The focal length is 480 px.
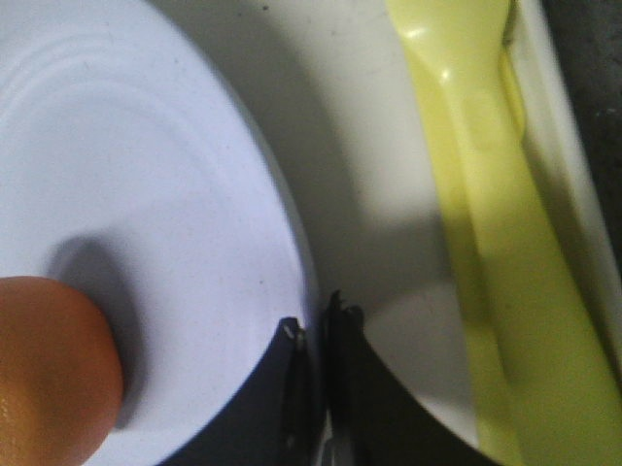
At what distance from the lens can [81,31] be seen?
0.160 metres

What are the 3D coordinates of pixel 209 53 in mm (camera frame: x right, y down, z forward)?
(-33, -57, 163)

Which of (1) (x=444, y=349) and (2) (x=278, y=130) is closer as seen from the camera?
(1) (x=444, y=349)

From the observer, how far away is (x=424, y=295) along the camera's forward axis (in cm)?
12.5

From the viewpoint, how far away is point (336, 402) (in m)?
0.076

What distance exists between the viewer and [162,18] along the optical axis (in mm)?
147

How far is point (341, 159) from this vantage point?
0.451 feet

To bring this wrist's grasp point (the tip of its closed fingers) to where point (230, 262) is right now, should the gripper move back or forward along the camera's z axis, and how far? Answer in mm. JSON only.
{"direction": "forward", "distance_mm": 32}

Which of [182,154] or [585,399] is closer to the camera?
[585,399]

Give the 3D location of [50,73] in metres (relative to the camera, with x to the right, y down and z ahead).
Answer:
(-0.093, -0.054, 0.175)

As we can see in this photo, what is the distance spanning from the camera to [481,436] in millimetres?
115

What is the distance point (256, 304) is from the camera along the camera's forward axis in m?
0.145

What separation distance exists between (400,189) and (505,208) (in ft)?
0.100

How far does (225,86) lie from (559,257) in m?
0.104

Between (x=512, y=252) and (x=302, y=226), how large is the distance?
0.061 meters

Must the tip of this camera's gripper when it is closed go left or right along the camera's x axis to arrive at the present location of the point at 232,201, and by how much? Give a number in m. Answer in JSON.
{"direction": "left", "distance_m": 0.026}

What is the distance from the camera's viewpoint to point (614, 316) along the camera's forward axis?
9.5 centimetres

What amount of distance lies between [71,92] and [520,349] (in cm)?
16.5

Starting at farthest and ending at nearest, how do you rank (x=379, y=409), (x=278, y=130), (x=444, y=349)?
(x=278, y=130)
(x=444, y=349)
(x=379, y=409)

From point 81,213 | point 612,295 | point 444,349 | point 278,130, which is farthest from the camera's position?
point 81,213

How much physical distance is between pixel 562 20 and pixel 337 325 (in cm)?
8.4

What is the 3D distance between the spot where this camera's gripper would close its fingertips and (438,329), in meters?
0.032

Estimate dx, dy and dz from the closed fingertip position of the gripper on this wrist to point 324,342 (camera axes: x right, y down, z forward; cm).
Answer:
(0.0, -0.6, -1.4)

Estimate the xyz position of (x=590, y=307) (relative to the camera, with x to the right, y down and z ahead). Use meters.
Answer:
(0.058, 0.017, 0.098)

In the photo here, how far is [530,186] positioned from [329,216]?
57 millimetres

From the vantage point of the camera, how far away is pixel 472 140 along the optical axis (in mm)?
107

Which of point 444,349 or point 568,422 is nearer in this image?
point 568,422
